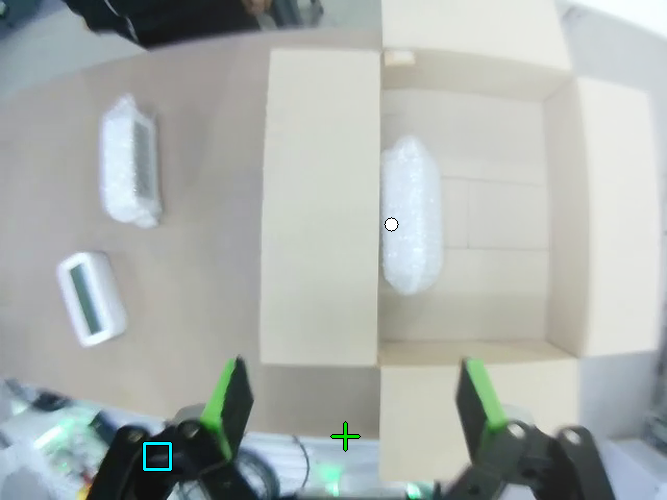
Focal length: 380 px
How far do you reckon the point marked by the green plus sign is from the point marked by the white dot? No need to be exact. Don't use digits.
Twelve inches.

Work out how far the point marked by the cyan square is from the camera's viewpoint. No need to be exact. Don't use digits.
Three inches.

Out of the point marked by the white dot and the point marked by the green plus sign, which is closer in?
The point marked by the white dot.

